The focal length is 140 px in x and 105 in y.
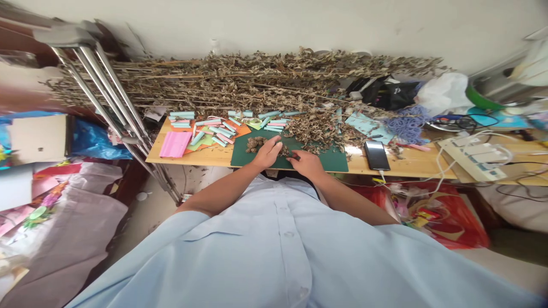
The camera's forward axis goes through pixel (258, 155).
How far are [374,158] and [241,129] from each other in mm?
547

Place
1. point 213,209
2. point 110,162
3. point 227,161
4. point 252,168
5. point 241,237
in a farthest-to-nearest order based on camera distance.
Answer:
point 110,162
point 227,161
point 252,168
point 213,209
point 241,237

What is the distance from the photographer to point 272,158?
435mm

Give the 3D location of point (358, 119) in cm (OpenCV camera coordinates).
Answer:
(40.3, -19.0, 54.8)

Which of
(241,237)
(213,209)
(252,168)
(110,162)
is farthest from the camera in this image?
(110,162)

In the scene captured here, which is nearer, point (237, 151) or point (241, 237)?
point (241, 237)

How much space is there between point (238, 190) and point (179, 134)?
38.8 cm

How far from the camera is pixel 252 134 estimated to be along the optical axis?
0.57 m

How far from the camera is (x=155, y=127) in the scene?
734 millimetres

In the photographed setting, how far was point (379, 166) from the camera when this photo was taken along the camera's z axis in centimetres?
52.1

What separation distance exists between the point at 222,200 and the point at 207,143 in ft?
1.04

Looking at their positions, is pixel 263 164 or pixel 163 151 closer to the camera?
pixel 263 164

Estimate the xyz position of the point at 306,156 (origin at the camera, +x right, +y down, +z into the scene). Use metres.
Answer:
(0.153, 0.004, 0.437)

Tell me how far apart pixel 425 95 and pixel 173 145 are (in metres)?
1.02

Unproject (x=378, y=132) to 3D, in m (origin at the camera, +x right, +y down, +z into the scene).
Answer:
(0.503, -0.129, 0.570)

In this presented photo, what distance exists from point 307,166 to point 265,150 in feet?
0.48

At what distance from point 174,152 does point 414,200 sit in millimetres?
1321

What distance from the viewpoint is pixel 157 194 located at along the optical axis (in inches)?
46.57

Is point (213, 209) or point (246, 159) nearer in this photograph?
point (213, 209)

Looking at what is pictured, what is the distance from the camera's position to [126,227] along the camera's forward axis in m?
1.06

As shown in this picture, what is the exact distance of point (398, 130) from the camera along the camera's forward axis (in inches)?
21.62

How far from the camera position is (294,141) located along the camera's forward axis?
1.825ft

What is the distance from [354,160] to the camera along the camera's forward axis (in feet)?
1.76
